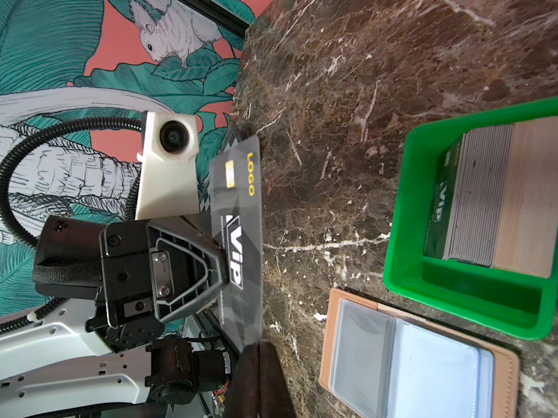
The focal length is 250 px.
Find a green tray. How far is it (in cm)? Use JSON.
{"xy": [504, 300], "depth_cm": 17.8}
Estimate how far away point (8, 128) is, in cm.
53.0
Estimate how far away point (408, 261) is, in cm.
22.1
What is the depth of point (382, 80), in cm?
29.8
